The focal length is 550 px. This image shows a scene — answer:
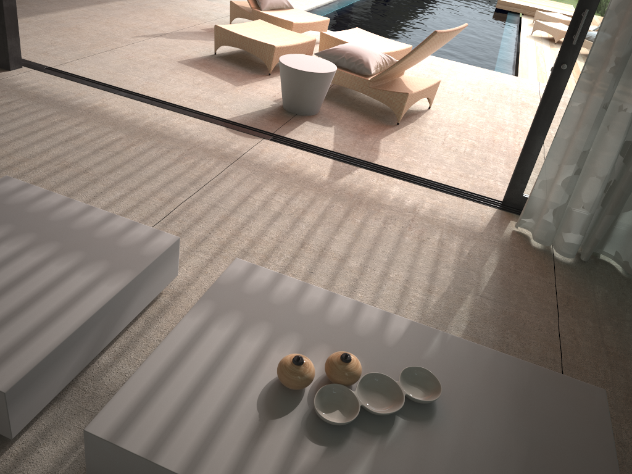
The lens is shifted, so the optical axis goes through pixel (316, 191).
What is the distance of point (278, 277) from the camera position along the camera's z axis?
7.06 ft

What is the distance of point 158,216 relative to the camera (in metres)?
2.82

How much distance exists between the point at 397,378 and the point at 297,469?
0.48 meters

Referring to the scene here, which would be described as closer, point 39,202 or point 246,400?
point 246,400

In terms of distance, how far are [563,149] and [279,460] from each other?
2350 mm

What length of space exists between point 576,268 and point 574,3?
25698 millimetres

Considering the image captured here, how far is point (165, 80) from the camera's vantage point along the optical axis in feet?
15.3

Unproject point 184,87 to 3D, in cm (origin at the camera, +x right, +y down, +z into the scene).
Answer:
(-111, -87, 458)

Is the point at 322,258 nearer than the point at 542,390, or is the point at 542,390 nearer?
the point at 542,390

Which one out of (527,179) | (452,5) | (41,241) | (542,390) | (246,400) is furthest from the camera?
(452,5)

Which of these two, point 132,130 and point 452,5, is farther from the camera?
point 452,5

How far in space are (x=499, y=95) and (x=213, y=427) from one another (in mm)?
5257

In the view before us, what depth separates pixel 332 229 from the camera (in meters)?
2.99

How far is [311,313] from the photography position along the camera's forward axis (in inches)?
78.7

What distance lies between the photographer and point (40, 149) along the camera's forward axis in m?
3.24

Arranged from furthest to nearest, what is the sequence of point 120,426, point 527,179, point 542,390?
point 527,179 → point 542,390 → point 120,426

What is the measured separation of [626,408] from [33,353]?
7.20 feet

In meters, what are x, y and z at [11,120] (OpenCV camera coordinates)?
(-1.96, -0.46, 3.50)

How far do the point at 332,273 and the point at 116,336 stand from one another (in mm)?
1026

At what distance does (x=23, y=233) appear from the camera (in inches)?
83.9

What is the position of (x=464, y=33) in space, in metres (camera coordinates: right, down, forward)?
(2.85, -3.04, 10.49)

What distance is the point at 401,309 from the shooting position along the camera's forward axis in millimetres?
2490

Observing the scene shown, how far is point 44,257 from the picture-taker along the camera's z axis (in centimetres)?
203
